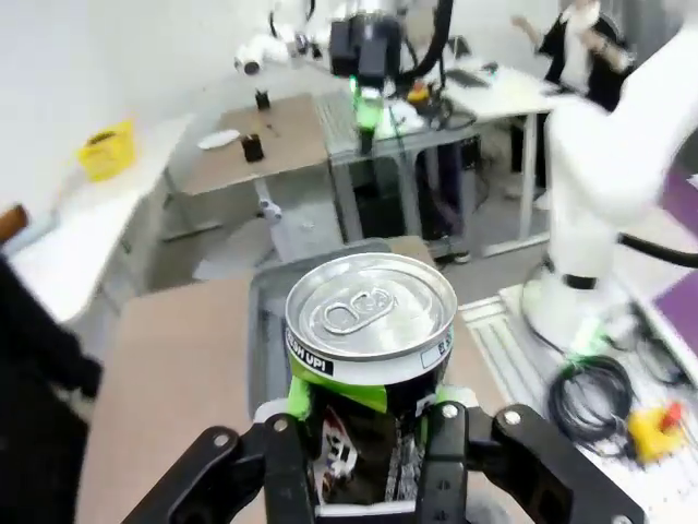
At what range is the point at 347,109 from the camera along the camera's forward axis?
194.4 centimetres

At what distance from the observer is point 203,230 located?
267.9 cm

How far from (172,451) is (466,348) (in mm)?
420

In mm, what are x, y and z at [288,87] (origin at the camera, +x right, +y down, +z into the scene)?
(-437, -1290, 2621)

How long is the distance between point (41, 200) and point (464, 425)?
1960mm

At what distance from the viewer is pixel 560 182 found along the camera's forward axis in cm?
50.3

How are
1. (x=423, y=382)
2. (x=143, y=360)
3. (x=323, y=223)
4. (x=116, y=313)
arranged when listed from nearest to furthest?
(x=423, y=382)
(x=143, y=360)
(x=116, y=313)
(x=323, y=223)

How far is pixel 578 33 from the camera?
5.021ft

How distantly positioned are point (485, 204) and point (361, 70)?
6.714 feet

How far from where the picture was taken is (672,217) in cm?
68.7

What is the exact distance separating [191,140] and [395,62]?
2.899 m

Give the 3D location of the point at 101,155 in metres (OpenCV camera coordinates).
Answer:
(-1.144, -0.519, 1.533)

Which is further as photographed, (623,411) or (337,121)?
(337,121)

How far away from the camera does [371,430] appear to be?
11.4 centimetres

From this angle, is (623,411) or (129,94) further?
(129,94)

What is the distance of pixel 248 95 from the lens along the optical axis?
2.789 metres

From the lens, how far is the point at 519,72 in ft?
6.465

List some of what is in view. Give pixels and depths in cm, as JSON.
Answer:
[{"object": "can", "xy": [370, 329], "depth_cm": 11.1}]
